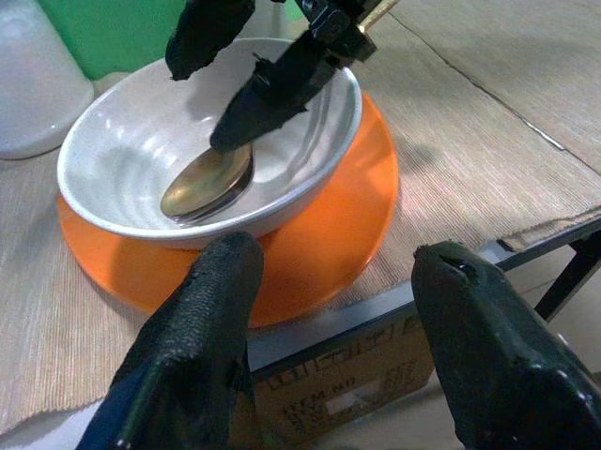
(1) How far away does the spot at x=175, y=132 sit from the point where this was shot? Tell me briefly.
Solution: 10.0 inches.
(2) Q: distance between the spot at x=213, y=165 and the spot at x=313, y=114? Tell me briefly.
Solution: About 2.7 inches.
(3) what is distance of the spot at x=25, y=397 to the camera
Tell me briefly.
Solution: About 7.5 inches from the camera.
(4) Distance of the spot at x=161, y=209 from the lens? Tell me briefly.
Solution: The camera is 8.8 inches from the spot at x=161, y=209.
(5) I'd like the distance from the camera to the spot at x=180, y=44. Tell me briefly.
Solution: About 7.3 inches from the camera.
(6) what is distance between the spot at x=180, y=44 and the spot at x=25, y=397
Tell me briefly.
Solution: Close to 7.6 inches.
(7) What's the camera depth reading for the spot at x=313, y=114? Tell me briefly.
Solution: It's roughly 8.8 inches from the lens.
